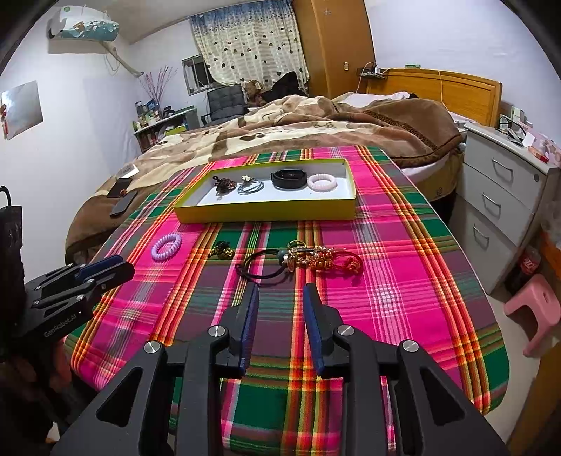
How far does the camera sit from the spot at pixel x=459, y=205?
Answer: Roughly 67.5 centimetres.
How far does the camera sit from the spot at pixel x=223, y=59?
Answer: Roughly 195.0 centimetres.
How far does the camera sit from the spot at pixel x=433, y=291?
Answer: Roughly 17.0 centimetres.
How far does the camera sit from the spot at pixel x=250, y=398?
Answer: Roughly 12.8 centimetres.
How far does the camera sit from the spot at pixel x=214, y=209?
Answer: Roughly 30.5 centimetres.
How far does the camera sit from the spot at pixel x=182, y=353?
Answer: Roughly 6.8 centimetres.
